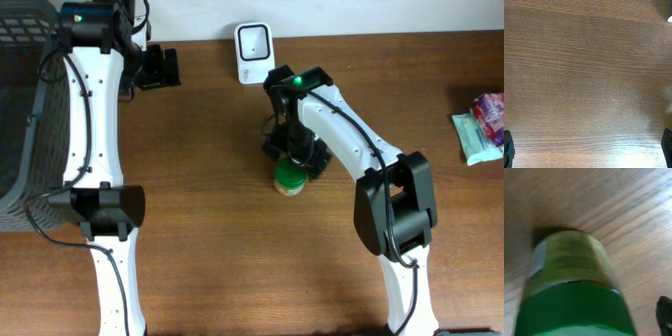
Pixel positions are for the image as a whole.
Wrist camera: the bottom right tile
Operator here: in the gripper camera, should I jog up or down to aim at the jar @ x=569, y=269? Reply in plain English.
Up, in the image.
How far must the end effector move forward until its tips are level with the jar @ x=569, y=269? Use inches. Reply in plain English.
Looks like 0.2 inches.
